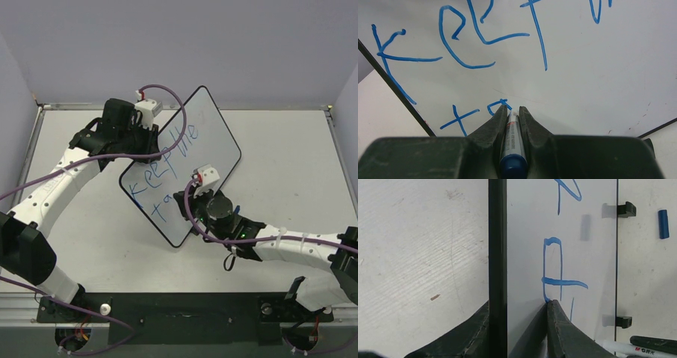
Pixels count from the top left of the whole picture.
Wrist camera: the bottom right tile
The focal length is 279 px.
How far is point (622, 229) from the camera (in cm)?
39.2
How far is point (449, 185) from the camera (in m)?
0.34
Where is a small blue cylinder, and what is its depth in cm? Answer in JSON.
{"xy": [663, 223], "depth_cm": 39.8}
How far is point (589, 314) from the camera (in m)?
0.24
